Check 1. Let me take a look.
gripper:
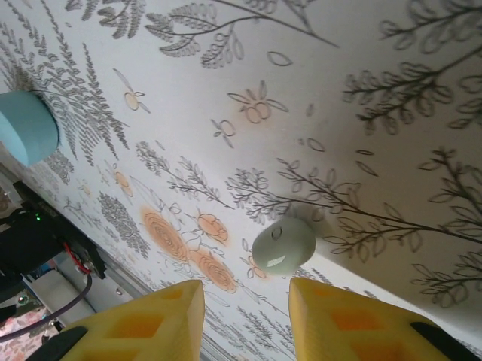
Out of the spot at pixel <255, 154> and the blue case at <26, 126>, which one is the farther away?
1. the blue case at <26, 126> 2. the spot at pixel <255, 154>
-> 1. the blue case at <26, 126>
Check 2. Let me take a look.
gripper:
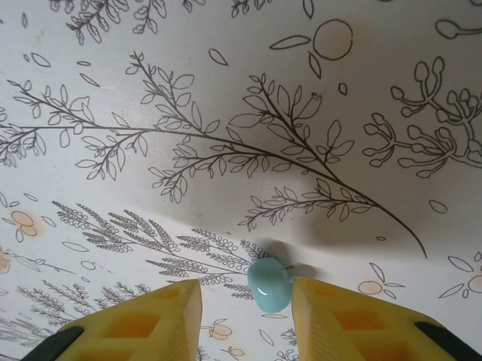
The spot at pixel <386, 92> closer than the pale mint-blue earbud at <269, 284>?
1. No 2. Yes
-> 2. Yes
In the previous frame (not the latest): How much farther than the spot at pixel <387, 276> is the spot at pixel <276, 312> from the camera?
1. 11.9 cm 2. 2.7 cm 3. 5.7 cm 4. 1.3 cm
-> 3. 5.7 cm
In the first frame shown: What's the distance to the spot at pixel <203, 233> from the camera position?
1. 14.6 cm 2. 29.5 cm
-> 1. 14.6 cm
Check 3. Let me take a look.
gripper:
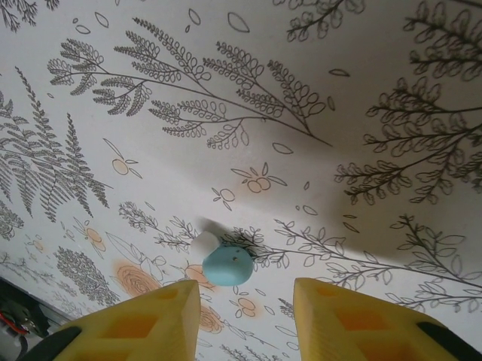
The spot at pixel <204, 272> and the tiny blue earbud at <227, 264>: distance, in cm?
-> 1.3 cm
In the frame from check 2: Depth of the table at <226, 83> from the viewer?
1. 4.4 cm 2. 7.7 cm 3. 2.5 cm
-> 2. 7.7 cm
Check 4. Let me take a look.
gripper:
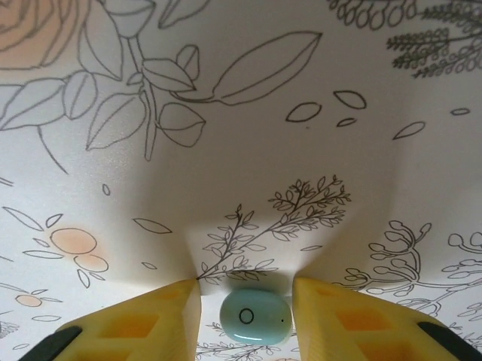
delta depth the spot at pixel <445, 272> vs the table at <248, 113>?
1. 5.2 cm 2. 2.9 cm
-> 2. 2.9 cm
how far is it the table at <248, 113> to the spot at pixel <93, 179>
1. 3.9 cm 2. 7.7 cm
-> 1. 3.9 cm
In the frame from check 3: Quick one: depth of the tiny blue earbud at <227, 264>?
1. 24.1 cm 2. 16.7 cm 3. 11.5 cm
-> 3. 11.5 cm
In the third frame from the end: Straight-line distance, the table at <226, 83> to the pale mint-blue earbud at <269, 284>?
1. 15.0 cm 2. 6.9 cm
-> 2. 6.9 cm
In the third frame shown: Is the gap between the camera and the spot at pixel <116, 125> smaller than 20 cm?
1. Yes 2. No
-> 1. Yes
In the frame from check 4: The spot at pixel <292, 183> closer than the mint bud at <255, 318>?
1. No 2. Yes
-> 2. Yes
